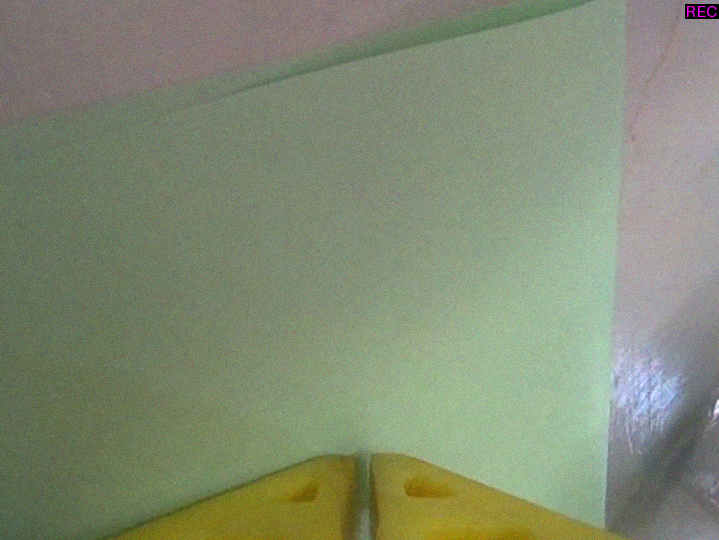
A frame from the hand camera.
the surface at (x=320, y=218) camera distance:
7.9cm
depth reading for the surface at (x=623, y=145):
11.5cm
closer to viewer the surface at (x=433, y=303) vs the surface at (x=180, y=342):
The surface at (x=180, y=342)
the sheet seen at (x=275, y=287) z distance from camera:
7.8cm
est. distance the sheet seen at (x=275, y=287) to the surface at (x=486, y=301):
3.8cm
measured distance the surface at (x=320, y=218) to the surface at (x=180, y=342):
2.1cm
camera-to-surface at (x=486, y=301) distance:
10.4cm
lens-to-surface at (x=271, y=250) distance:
7.6cm
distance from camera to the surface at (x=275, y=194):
7.4cm
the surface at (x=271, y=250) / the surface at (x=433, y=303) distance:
2.9cm
